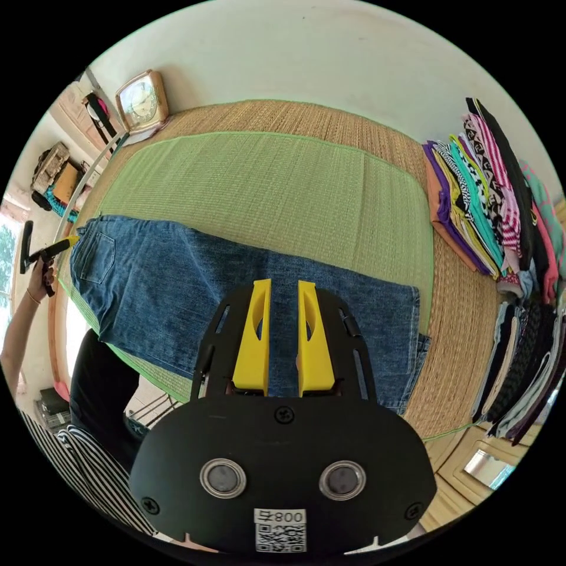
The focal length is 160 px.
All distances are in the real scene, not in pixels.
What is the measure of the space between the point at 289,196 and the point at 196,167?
0.305m

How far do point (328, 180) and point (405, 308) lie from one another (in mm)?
339

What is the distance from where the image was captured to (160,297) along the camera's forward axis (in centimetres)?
30.2

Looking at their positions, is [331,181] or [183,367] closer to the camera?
[183,367]

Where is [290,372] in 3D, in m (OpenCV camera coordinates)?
(0.010, 0.143, 0.261)

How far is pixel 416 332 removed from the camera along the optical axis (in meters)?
0.274

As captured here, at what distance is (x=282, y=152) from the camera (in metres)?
0.362

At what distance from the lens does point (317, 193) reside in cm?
33.9

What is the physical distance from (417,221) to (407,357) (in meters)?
0.330

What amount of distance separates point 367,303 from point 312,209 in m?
0.224

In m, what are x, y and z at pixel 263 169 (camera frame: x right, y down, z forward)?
(-0.054, -0.299, 0.355)

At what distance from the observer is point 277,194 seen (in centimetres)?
34.1

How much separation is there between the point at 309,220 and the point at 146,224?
1.372ft

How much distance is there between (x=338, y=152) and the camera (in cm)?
35.8

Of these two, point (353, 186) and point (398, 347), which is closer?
point (398, 347)

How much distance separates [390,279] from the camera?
0.303 metres

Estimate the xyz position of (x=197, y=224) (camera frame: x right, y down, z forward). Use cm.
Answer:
(-20.0, -14.7, 33.5)

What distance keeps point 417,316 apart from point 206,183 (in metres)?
0.593

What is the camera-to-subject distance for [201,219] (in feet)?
1.105

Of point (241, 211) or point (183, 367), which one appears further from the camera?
point (241, 211)

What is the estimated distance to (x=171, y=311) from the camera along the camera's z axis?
0.297m
